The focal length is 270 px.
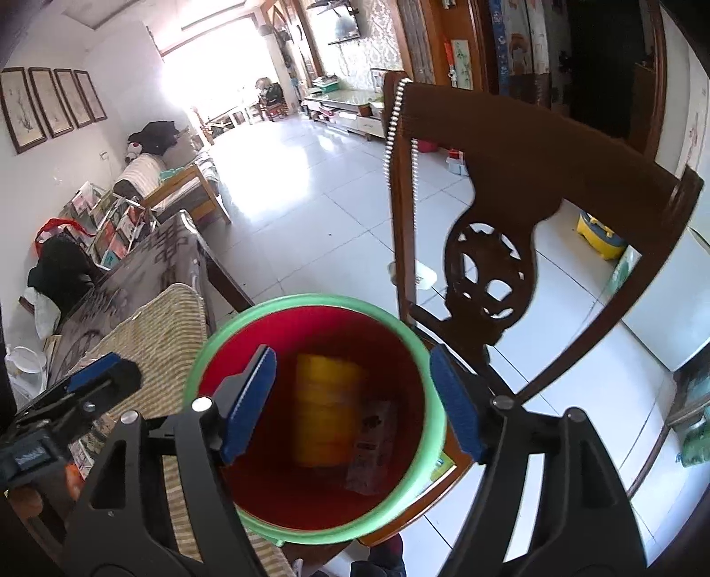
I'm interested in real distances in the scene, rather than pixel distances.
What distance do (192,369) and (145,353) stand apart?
21.5 centimetres

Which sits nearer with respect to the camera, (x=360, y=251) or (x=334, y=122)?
(x=360, y=251)

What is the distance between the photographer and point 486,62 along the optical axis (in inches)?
48.37

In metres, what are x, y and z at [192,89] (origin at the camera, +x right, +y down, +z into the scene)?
(-2.925, -3.425, 3.434)

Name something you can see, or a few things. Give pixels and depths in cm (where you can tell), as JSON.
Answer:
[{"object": "yellow packet", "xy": [325, 417]}, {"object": "brown-pink wrapper", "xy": [372, 443]}, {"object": "striped cloth", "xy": [173, 319], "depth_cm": 38.4}, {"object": "dark wooden chair", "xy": [497, 186], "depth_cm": 28.3}]

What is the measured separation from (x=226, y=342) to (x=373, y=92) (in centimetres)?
306.4

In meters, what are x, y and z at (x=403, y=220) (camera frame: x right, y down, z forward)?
(0.086, -0.099, 0.459)

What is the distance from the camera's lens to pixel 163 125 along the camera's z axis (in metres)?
2.438

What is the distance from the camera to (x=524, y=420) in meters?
0.063

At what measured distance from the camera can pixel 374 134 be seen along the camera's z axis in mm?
2335

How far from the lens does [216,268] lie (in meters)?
0.799

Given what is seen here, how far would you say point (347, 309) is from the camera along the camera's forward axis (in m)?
0.272

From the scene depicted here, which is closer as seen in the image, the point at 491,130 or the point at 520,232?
the point at 491,130

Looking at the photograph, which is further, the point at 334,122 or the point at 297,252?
the point at 334,122

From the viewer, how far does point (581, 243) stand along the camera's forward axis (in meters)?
1.134

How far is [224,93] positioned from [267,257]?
14.588 ft

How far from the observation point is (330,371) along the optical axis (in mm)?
310

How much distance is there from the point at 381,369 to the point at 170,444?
259mm
